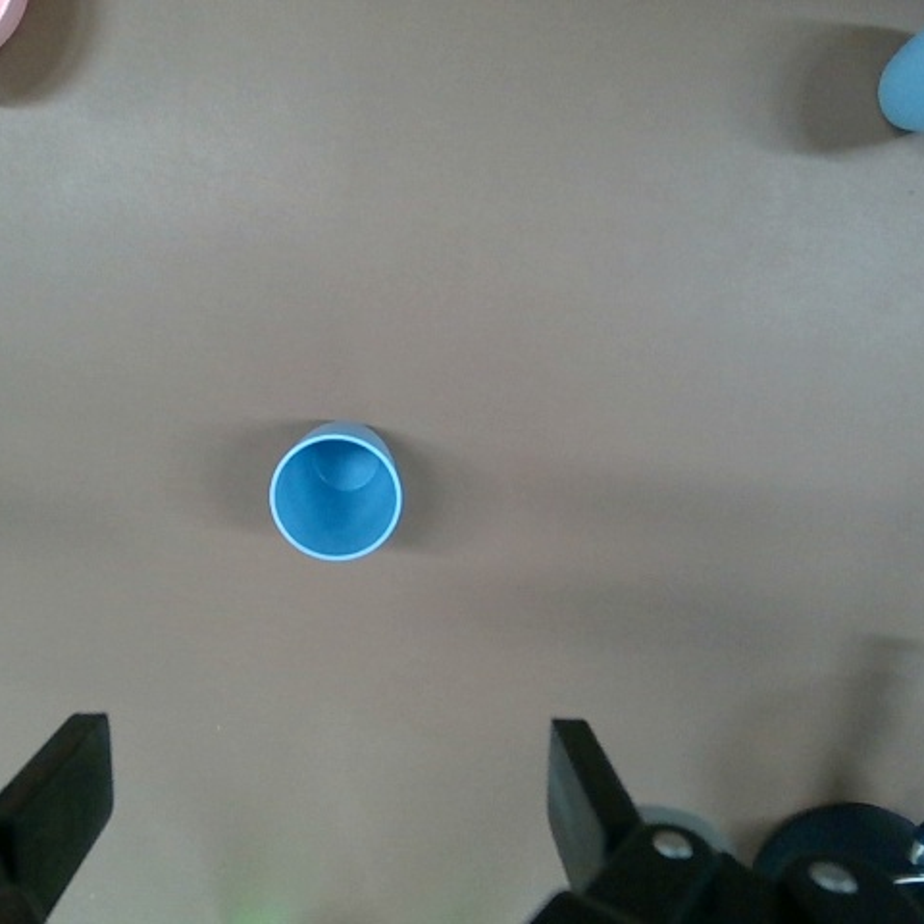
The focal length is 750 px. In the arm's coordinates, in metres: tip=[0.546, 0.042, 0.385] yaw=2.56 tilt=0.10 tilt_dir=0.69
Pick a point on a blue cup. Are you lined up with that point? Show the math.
Blue cup: pixel (335, 489)
Where the gripper would land: (380, 437)
Error right in the picture ~ -0.032 m
Error up in the picture ~ -0.038 m
Picture right, in the arm's axes = (cos(yaw), sin(yaw)) = (cos(2.56), sin(2.56)) = (-0.836, 0.549)
Picture up, in the arm's axes = (-sin(yaw), cos(yaw)) = (-0.549, -0.836)
Move = error right * picture right + error up * picture up = -0.032 * (-0.836, 0.549) + (-0.038) * (-0.549, -0.836) = (0.048, 0.014) m
Target = tip + move = (0.546, 0.042) + (0.048, 0.014) = (0.594, 0.056) m
Distance to move = sqrt(0.048**2 + 0.014**2) = 0.050 m
Lined up (within 0.02 m)? 0.050 >= 0.02, so no
